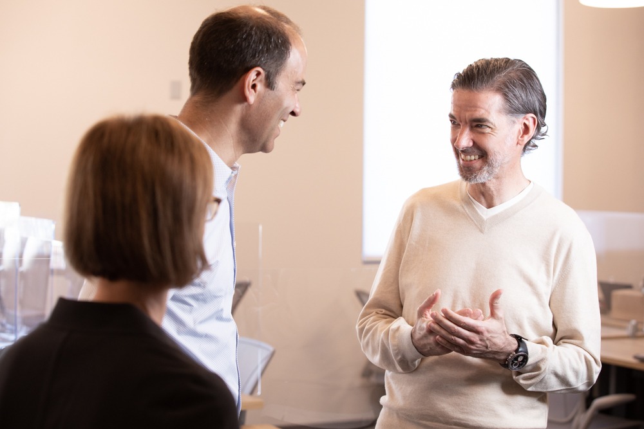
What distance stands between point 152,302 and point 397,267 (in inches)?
44.7

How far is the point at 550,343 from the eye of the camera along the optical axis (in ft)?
5.32

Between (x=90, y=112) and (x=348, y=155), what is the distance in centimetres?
179

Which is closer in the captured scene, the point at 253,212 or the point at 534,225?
the point at 534,225

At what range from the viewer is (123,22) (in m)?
4.31

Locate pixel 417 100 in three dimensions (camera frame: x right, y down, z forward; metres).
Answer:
(0.73, -0.88, 5.11)

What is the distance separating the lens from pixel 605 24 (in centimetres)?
557

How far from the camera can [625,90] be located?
5.60 m

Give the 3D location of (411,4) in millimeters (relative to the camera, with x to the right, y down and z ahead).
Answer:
(684, -1598, 5070)

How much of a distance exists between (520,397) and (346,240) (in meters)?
3.18

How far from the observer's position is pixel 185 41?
14.5ft

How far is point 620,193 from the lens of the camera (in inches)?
219

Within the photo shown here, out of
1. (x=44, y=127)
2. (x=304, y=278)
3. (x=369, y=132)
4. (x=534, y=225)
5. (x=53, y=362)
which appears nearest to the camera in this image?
(x=53, y=362)

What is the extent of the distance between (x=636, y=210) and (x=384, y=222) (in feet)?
7.35

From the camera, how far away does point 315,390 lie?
3.29 meters

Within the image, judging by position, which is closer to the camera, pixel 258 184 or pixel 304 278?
pixel 304 278

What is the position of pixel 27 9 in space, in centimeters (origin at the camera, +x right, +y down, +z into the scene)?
(-185, -129, 419)

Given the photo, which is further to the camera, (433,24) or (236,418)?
(433,24)

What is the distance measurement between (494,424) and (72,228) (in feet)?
4.02

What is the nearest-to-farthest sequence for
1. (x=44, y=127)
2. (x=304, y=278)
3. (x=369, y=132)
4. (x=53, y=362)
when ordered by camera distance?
(x=53, y=362)
(x=304, y=278)
(x=44, y=127)
(x=369, y=132)

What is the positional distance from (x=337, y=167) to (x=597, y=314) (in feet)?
10.5

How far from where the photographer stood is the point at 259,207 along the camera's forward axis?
15.1 feet

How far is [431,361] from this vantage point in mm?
1720
